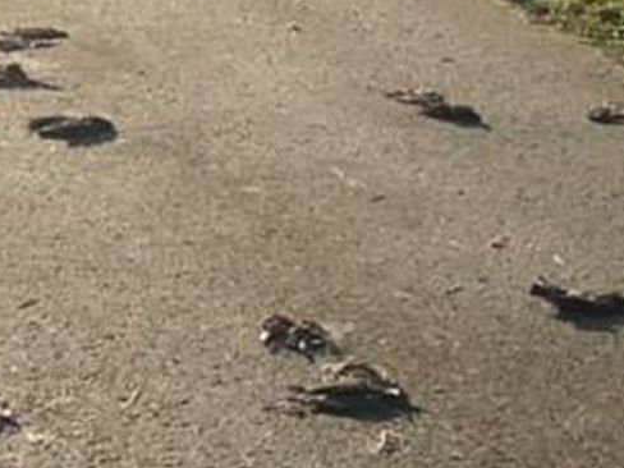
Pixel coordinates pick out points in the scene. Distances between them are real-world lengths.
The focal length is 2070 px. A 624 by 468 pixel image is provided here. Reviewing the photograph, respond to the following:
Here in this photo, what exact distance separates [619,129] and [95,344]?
257 cm

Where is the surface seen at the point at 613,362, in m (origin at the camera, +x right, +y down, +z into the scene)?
(0.73, 0.31, 5.01)

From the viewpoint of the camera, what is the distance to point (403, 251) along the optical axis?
5.74m

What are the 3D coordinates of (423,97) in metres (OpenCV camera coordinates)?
(0.39, -0.48, 7.28)

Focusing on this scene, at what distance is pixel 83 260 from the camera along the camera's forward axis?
18.4ft

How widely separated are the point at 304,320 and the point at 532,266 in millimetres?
762

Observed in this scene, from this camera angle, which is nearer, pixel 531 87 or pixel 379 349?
pixel 379 349

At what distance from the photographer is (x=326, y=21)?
27.7ft

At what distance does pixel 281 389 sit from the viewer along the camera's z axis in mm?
4808

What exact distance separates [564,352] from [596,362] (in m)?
0.09

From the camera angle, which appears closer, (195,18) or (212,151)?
(212,151)

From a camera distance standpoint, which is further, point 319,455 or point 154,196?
point 154,196

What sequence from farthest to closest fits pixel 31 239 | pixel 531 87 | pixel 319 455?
pixel 531 87 > pixel 31 239 > pixel 319 455

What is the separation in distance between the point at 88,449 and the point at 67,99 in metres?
2.86

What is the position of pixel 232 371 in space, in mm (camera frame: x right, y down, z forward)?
(-188, 324, 4909)

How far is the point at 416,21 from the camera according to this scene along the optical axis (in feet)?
27.7

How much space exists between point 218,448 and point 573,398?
0.86 metres

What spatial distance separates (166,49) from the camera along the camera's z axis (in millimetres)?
7896

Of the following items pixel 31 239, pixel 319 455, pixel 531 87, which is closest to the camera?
pixel 319 455

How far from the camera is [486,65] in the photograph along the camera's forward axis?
7.77 meters

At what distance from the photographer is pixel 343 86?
24.4ft

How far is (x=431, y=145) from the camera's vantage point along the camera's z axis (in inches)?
266

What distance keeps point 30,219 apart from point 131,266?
0.47 m
